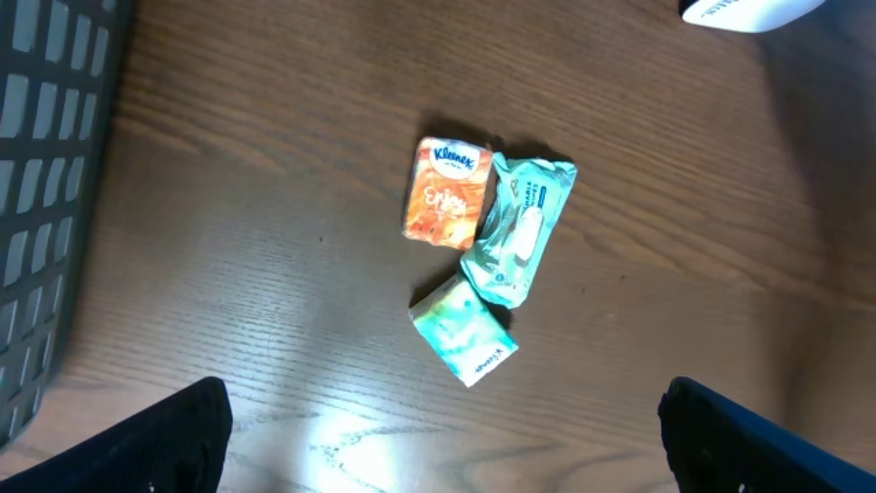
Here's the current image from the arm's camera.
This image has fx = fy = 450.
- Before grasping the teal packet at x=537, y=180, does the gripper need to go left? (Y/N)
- N
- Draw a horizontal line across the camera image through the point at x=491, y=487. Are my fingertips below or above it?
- above
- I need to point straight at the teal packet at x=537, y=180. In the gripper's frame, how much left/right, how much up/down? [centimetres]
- 6.9 cm right; 2.6 cm down
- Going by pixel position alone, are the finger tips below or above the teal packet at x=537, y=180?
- below
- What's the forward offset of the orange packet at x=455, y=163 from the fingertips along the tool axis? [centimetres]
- 23.4 cm
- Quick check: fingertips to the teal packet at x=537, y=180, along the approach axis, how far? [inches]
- 9.5 in
